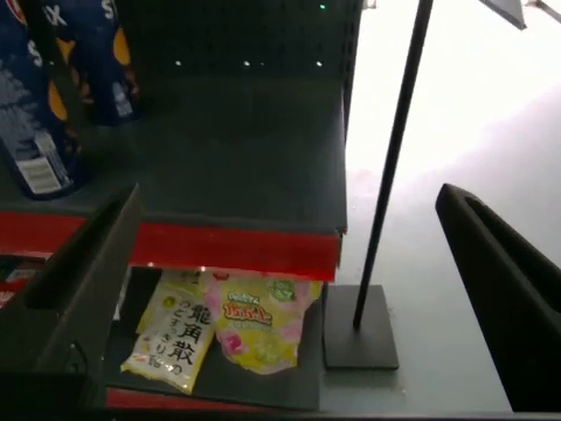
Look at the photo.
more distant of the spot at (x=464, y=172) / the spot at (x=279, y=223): spot at (x=464, y=172)
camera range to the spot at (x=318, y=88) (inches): 19
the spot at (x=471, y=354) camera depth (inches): 45
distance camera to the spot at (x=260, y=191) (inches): 13
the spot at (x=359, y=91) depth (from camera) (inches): 84
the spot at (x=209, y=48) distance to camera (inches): 20
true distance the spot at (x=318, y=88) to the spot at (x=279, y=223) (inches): 10
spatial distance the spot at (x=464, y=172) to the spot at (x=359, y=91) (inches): 30
